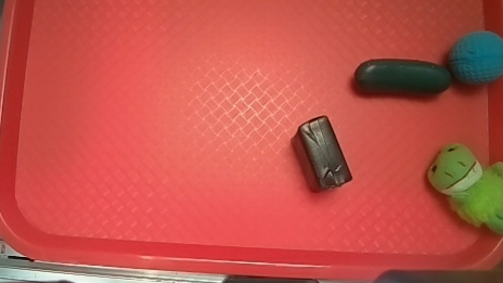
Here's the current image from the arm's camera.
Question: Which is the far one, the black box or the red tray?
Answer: red tray

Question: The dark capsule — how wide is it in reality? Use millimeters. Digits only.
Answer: 25

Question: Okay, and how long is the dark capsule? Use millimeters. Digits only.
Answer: 71

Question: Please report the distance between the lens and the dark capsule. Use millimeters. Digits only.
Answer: 250

